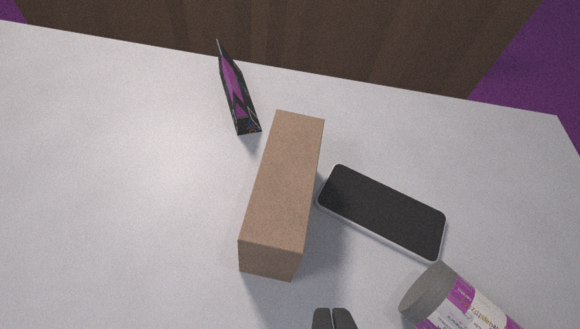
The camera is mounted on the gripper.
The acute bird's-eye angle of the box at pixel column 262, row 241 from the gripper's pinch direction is 80°.
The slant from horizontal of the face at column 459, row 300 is 6°.
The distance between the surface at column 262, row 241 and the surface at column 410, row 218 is 20 centimetres.
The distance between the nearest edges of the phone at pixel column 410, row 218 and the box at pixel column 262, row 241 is 1 centimetre.
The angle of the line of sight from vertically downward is 36°.
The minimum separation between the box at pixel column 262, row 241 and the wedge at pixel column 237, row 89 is 4 centimetres.
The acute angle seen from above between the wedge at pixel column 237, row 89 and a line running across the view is 72°.
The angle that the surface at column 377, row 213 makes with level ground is 0°.
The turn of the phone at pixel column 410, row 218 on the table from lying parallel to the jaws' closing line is 27°.
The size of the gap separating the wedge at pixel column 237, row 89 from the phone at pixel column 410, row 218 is 11 centimetres.
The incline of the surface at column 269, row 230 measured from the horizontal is 0°.
